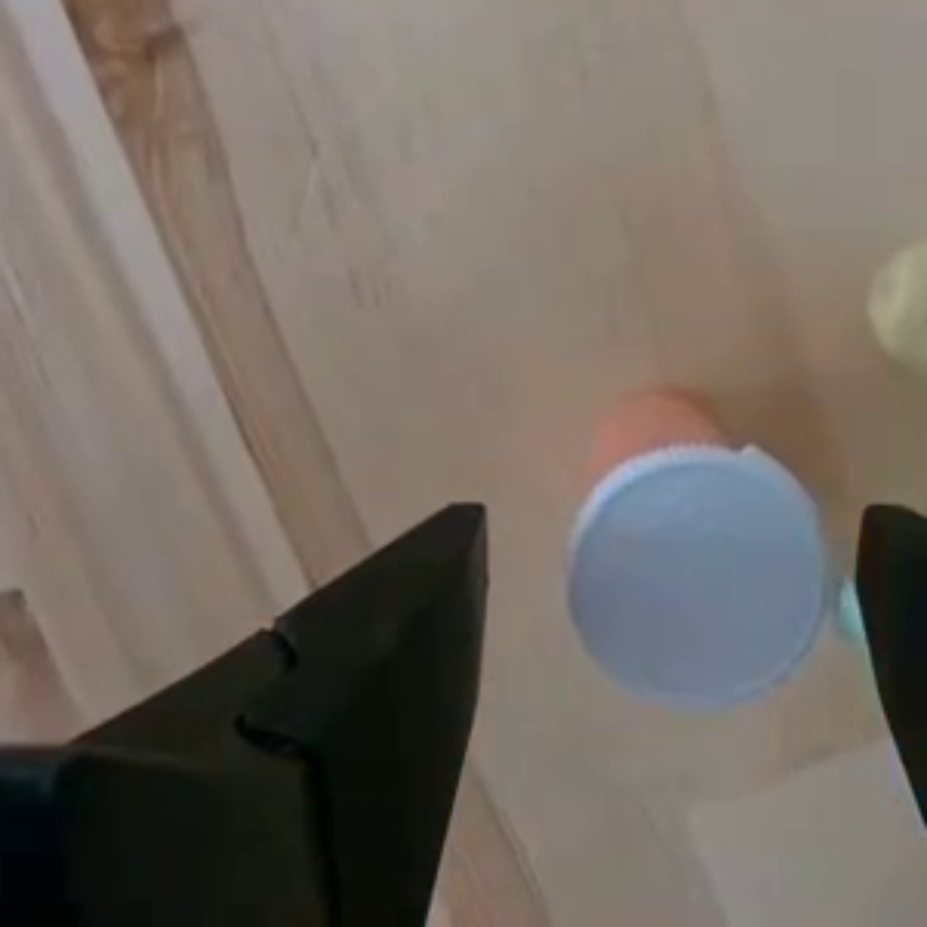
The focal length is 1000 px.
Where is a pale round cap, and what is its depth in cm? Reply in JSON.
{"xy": [700, 555], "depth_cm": 9.8}
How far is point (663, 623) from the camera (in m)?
0.098
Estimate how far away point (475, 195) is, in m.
0.162
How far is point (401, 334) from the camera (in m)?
0.164
